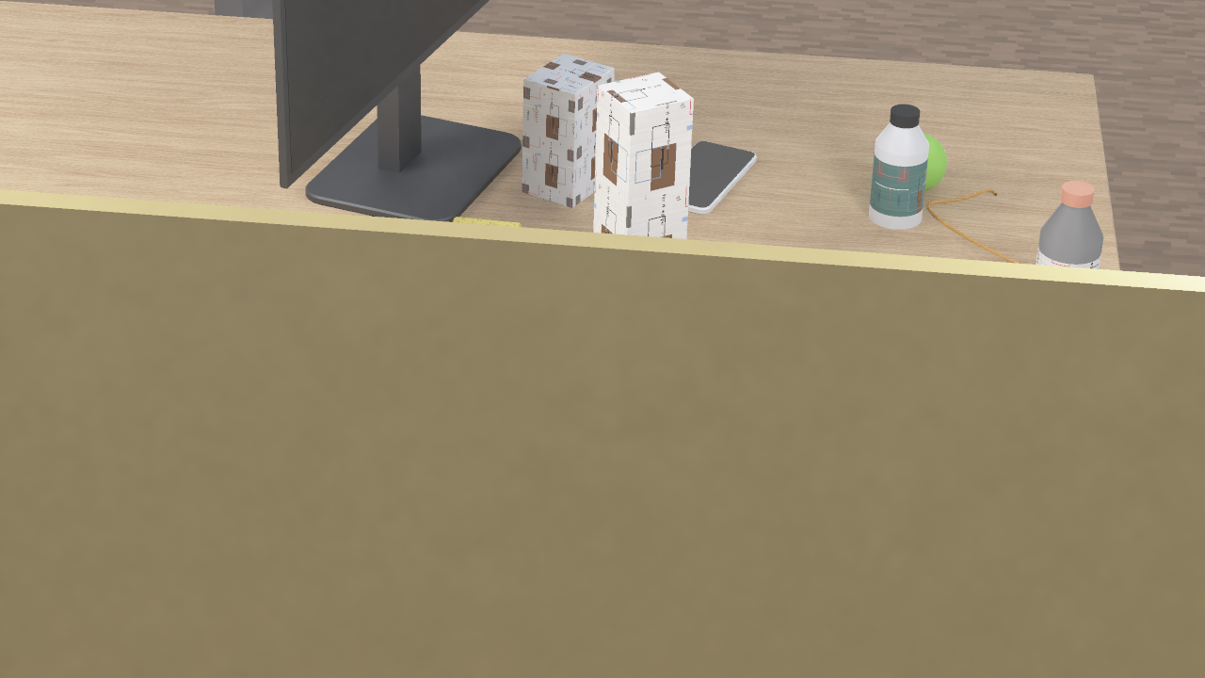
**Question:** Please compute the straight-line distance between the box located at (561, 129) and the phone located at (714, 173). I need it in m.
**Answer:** 0.19

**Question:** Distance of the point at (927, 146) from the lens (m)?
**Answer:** 2.69

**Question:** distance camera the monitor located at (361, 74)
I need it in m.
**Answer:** 2.60

